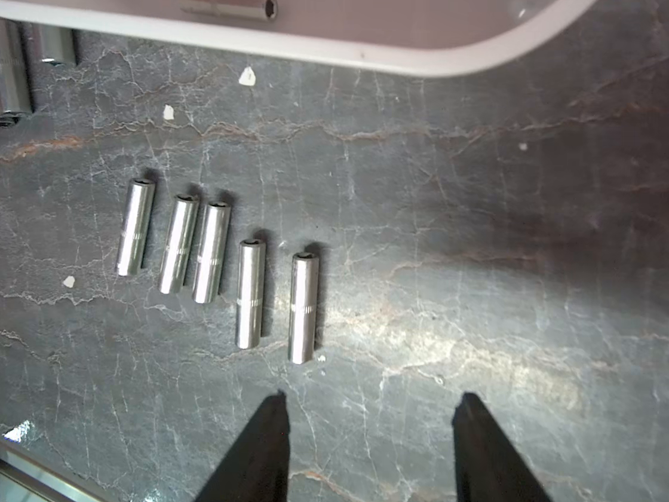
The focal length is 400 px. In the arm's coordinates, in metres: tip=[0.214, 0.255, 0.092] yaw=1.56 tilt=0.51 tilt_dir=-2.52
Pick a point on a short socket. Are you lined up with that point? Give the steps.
Short socket: at (303, 291)
Going straight down, the gripper lands at: (428, 307)
Offset right in the picture ≈ -0.054 m
Offset up in the picture ≈ 0.003 m
Picture right, in the arm's axes = (cos(yaw), sin(yaw)) = (cos(1.56), sin(1.56)) = (0.011, 1.000)
Picture up, in the arm's axes = (-sin(yaw), cos(yaw)) = (-1.000, 0.011)
Move = offset right · picture right + offset up · picture up = -0.054 · (0.011, 1.000) + 0.003 · (-1.000, 0.011) = (-0.004, -0.054) m
New position = tip + move = (0.214, 0.255) + (-0.004, -0.054) = (0.210, 0.201) m
Distance to move = √((-0.004)² + (-0.054)²) = 0.054 m
Lined up (within 0.02 m)? 0.054 ≥ 0.02, so no
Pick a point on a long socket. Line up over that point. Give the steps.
Long socket: at (215, 226)
Going straight down, the gripper lands at: (428, 307)
Offset right in the picture ≈ -0.099 m
Offset up in the picture ≈ 0.029 m
Picture right, in the arm's axes = (cos(yaw), sin(yaw)) = (cos(1.56), sin(1.56)) = (0.011, 1.000)
Picture up, in the arm's axes = (-sin(yaw), cos(yaw)) = (-1.000, 0.011)
Move = offset right · picture right + offset up · picture up = -0.099 · (0.011, 1.000) + 0.029 · (-1.000, 0.011) = (-0.030, -0.099) m
New position = tip + move = (0.214, 0.255) + (-0.030, -0.099) = (0.184, 0.156) m
Distance to move = √((-0.030)² + (-0.099)²) = 0.103 m
Already lined up (within 0.02 m)? 0.103 ≥ 0.02, so no
